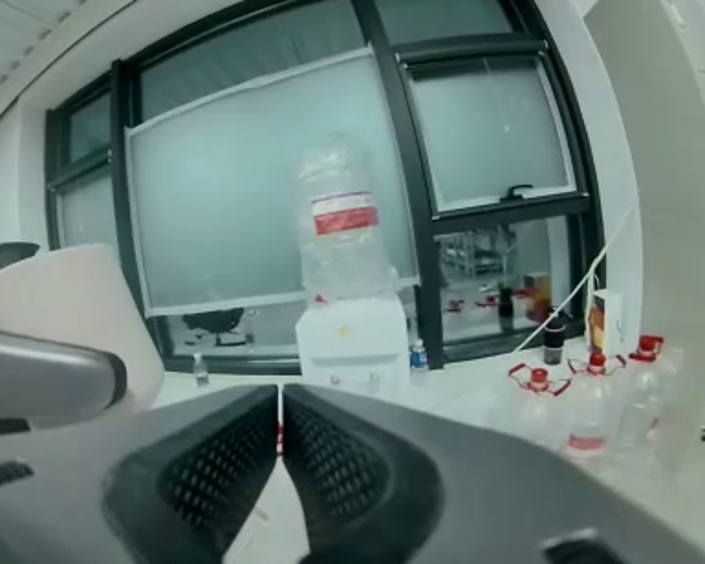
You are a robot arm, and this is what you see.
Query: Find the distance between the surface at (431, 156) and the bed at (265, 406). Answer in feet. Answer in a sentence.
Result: I can't find the bed in this picture.
Query: Compute the depth of the dispenser in camera coordinates. Answer in feet. Answer in a sentence.
Result: In this image, the depth of the dispenser is roughly 2.4 feet.
